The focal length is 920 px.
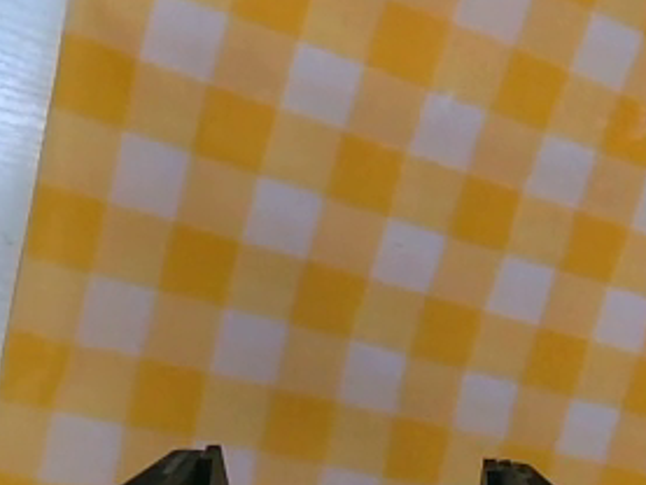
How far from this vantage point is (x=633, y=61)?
1.227 feet

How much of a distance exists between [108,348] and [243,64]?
11.3 centimetres

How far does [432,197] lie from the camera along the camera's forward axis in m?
0.365

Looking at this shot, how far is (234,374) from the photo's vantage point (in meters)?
0.350

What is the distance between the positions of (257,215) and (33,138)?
82 mm

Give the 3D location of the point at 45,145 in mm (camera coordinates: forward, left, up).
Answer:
(326, 94, 32)

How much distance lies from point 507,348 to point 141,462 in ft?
0.512

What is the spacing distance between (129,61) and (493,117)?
138 millimetres

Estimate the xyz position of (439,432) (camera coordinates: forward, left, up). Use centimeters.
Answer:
(37.4, -4.9, -7.9)

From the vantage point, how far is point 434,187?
0.365m

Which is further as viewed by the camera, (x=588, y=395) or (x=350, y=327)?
(x=588, y=395)

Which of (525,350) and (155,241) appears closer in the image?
(155,241)

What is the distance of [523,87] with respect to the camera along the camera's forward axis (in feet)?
1.202

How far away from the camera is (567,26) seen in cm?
36.6

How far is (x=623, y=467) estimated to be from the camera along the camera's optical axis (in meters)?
0.397

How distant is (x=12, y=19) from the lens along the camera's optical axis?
13.00 inches

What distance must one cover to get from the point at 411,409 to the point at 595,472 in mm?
95

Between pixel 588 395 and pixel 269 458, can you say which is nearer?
pixel 269 458

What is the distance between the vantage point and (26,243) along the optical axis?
0.325 m

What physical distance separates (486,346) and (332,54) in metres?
0.131

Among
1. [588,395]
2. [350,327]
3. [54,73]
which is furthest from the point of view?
[588,395]

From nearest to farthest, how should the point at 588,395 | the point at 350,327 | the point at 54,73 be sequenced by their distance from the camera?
1. the point at 54,73
2. the point at 350,327
3. the point at 588,395

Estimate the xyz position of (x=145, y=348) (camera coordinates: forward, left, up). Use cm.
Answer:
(33.9, 6.5, -3.9)
